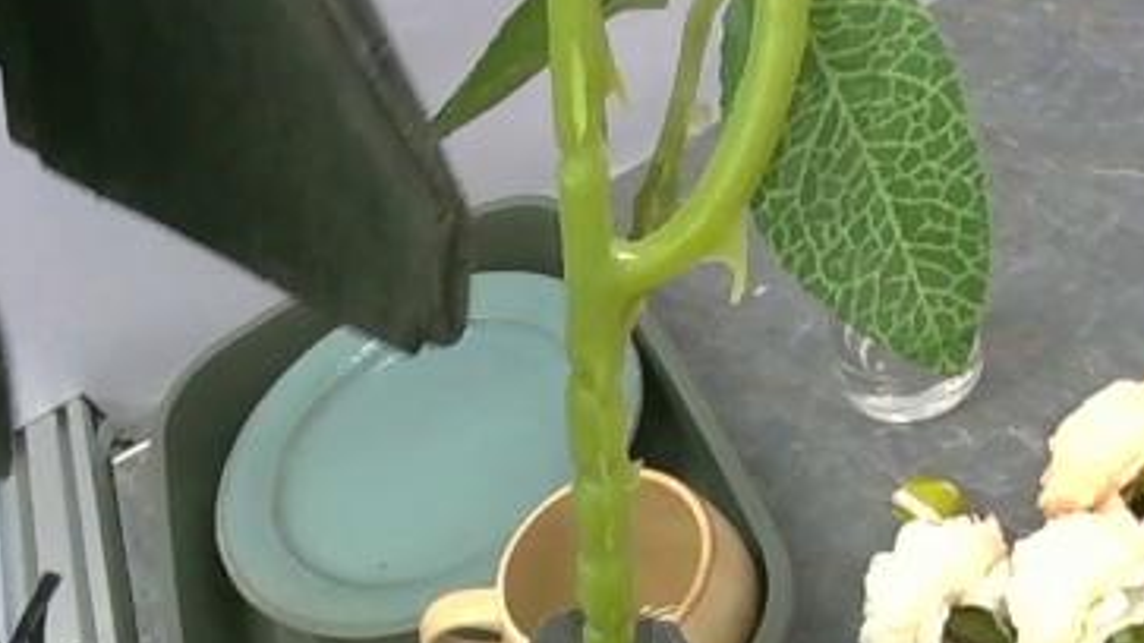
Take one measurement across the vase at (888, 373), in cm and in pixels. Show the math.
Actual size ≈ 6.5 cm
Edge pixels: (836, 366), (976, 387)
Apparent size = sqrt((976 - 836)^2 + (387 - 366)^2) = 142 px
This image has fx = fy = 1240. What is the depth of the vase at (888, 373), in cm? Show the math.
Depth = focal length * actual size / apparent size = 1240 * 6.5 / 142 = 56.8 cm
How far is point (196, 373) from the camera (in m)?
0.66
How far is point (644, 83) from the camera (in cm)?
79.2
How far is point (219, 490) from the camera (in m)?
0.61
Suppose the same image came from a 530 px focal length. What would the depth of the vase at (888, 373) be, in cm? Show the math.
Depth = focal length * actual size / apparent size = 530 * 6.5 / 142 = 24.3 cm
